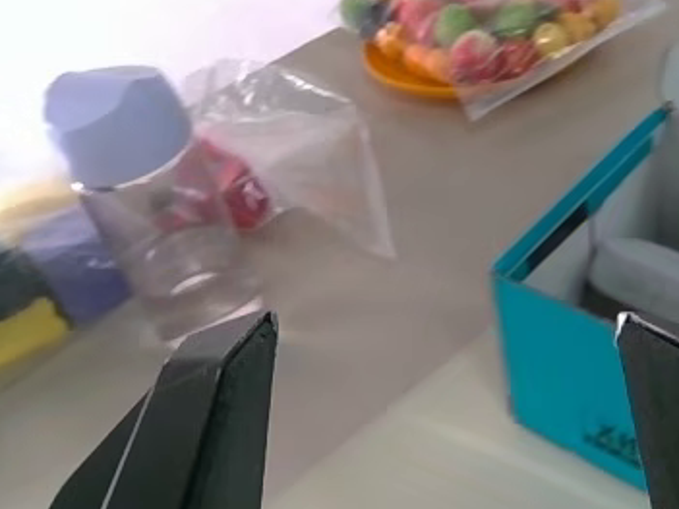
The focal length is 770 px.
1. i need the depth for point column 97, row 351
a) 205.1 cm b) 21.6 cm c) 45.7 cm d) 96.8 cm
c)
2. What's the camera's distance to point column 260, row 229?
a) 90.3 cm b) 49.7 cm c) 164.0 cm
b)
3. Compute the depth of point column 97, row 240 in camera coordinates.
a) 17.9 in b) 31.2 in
a)
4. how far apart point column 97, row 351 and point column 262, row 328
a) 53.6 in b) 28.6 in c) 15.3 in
c)
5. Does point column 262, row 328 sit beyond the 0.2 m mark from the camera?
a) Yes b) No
b)
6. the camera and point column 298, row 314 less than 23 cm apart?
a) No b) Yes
a)
